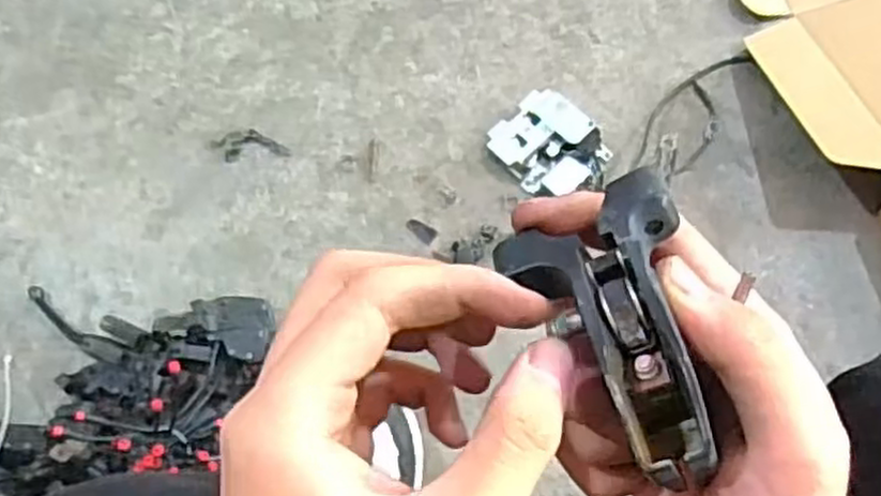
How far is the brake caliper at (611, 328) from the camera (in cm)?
20.2
